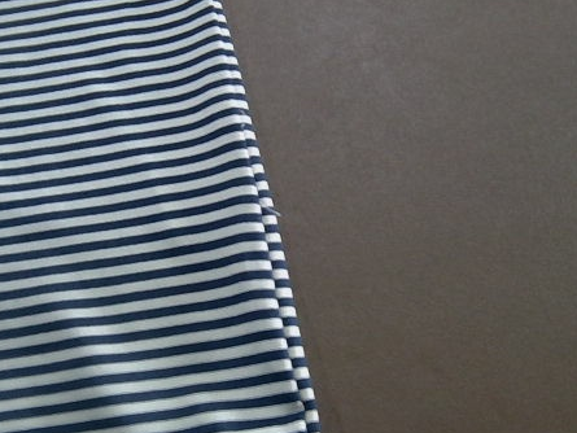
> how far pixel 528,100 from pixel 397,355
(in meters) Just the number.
0.101
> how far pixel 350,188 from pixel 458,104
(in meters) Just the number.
0.049
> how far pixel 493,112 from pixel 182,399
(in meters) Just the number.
0.141
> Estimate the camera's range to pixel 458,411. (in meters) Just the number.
0.174
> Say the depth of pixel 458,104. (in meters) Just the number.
0.214
